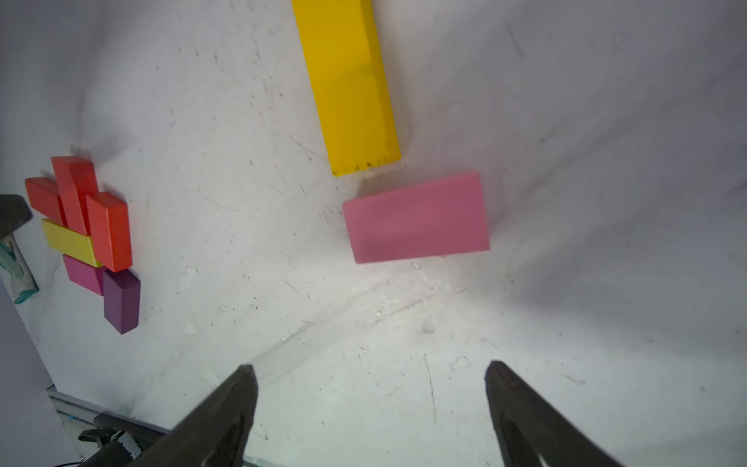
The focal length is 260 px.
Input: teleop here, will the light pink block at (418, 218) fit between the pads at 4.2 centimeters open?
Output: yes
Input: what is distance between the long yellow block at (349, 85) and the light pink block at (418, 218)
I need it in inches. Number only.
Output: 2.3
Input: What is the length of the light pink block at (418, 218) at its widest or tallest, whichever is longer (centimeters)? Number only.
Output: 6.0
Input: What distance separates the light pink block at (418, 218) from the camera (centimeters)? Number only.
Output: 11.1
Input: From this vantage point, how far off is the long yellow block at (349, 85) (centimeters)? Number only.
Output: 10.8
